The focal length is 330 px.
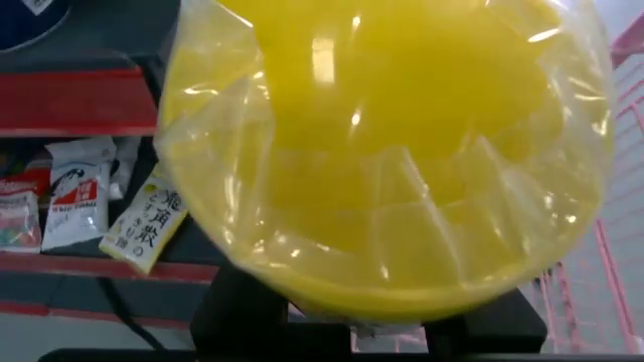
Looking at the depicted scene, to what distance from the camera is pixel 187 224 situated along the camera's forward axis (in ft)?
2.009

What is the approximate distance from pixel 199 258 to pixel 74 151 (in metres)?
0.364

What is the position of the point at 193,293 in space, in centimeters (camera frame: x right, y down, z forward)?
(-36.8, 32.2, 94.7)

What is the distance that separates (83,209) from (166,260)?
201 millimetres

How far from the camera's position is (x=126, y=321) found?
3.170 feet

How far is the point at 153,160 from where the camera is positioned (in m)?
0.703

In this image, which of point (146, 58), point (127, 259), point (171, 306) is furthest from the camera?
point (171, 306)

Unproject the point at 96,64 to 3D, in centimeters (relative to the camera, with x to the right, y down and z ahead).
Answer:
(-12.6, -6.5, 18.3)

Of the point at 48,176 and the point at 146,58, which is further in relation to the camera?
the point at 48,176

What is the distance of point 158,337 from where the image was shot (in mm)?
966

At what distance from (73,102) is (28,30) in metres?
0.050

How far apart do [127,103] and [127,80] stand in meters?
0.015

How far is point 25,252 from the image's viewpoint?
62.8 cm

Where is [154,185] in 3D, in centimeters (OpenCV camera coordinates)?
(-32.5, 0.9, 63.9)

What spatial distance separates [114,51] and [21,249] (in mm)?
670

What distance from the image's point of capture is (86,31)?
0.201 meters

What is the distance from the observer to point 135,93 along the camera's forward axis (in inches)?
7.40

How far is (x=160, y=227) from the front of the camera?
22.98 inches

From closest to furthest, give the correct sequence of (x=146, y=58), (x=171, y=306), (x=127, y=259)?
(x=146, y=58), (x=127, y=259), (x=171, y=306)

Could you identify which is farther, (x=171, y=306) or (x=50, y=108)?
(x=171, y=306)

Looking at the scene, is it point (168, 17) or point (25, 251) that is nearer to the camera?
point (168, 17)

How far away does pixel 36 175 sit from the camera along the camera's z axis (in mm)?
665

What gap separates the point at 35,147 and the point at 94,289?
47.4 centimetres
